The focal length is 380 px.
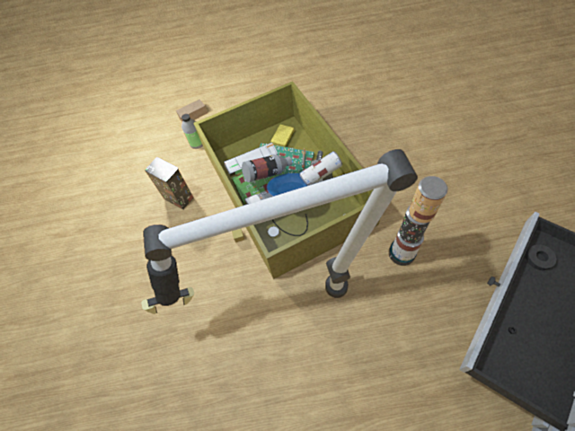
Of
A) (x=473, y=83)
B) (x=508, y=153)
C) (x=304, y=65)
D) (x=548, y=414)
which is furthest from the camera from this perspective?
(x=304, y=65)

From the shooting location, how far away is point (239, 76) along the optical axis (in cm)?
170.6

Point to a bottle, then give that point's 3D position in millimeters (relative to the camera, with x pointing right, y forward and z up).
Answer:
[190, 132], at (-364, 1429, 313)

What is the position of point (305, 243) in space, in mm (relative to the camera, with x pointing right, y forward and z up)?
(54, 1116, -83)

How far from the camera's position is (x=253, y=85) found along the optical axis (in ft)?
5.478

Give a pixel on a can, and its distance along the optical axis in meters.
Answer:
[321,169], 1.194 meters

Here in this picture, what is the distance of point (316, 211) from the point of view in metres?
1.322

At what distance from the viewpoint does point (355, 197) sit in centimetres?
133.1

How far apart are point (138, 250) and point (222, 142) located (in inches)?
20.13

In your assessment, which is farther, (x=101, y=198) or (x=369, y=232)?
(x=101, y=198)

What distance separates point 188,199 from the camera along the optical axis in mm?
1370

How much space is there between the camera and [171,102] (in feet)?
5.437

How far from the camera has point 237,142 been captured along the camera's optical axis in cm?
151.0

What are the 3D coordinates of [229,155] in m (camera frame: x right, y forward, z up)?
(-0.226, 1.478, 0.233)

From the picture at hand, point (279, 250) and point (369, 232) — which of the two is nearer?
point (369, 232)

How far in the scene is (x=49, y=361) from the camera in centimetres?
114.0

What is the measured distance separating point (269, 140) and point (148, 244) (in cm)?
84.9

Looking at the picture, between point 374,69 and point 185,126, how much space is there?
2.806ft

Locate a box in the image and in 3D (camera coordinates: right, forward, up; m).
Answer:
(193, 109), at (-0.386, 1.559, 0.434)

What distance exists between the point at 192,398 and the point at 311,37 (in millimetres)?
1597
